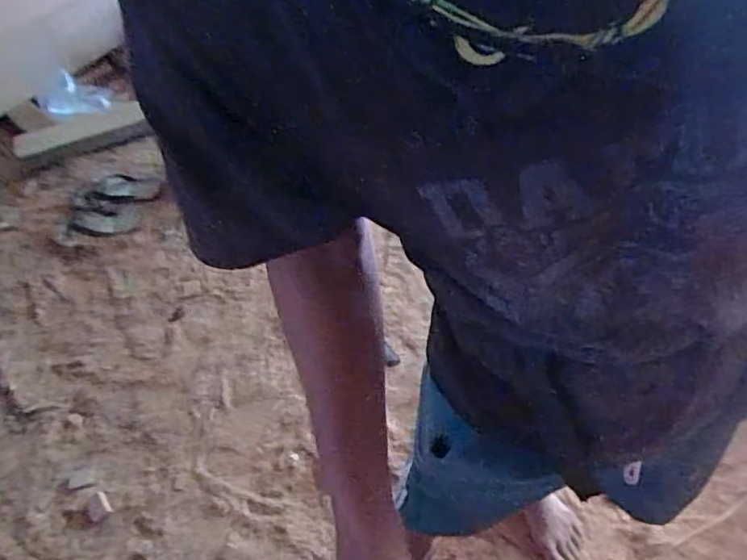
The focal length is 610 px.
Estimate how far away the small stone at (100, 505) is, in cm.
130.4
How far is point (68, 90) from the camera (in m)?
1.615
